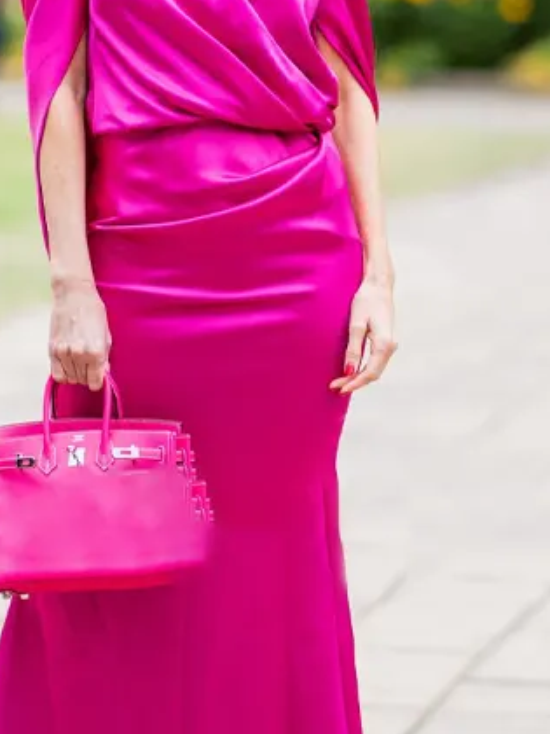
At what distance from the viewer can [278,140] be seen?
3.89 metres

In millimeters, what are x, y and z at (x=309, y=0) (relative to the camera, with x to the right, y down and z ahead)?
(46, -481, 3910)

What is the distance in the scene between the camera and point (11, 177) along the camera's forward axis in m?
17.1

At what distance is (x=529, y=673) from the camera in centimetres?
598

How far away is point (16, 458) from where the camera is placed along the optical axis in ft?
12.4

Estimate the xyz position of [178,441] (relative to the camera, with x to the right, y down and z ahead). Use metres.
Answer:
(-0.12, 0.09, 3.79)

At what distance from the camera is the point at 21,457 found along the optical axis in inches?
148

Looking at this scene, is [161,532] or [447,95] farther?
[447,95]

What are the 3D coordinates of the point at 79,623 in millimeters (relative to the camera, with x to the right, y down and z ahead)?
(-257, 336, 3904)

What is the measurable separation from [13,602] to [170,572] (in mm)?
272

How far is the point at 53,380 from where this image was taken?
391 cm

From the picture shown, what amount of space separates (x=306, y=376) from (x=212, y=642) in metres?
0.37

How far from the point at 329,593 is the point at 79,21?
2.70 feet

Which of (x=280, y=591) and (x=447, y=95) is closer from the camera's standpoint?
(x=280, y=591)

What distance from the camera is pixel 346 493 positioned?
782 centimetres

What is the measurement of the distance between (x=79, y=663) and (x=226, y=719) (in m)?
0.21

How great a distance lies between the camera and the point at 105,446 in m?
3.76

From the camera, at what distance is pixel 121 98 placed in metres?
3.84

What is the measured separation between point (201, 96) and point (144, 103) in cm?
7

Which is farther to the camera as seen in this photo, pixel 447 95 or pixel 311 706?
pixel 447 95

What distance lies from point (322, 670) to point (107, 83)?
0.82 meters
